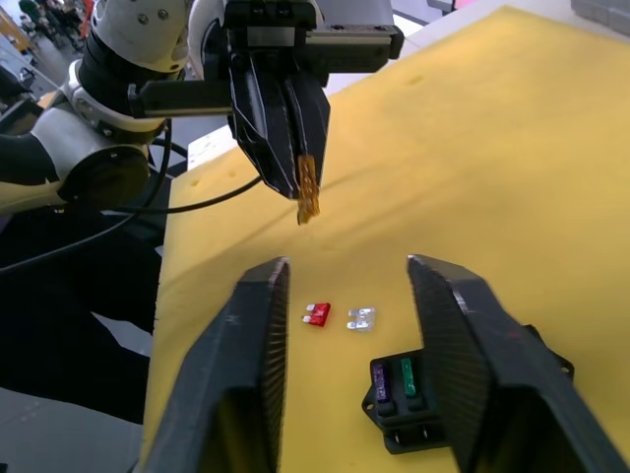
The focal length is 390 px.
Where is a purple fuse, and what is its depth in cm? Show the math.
Pixel: (377, 369)
Edges: (377, 363), (383, 402)
Size in pixels = √((383 − 377)² + (402 − 363)²) = 39 px
Actual size ≈ 2.1 cm
Distance from the camera = focal length × actual size ÷ size in pixels = 390 × 2.1 ÷ 39 = 21.0 cm
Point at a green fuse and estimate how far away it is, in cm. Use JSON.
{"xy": [408, 373], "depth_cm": 20.3}
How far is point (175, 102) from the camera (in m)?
0.16
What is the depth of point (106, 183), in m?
0.28
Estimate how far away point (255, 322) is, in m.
0.07
